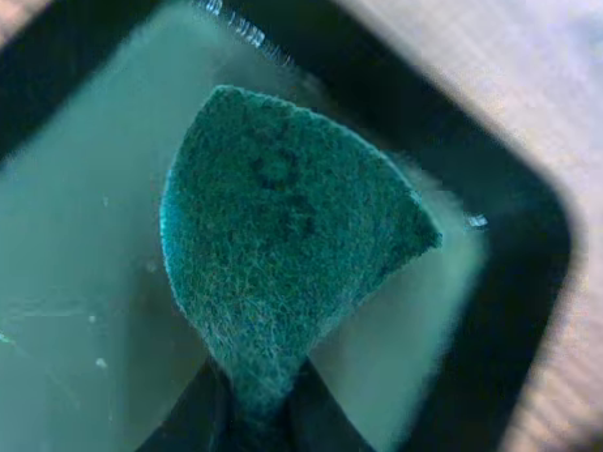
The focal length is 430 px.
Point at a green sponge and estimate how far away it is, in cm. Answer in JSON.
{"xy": [296, 221], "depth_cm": 7.5}
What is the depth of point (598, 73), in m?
0.233
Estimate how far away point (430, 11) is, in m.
0.207
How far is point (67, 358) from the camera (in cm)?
13.4
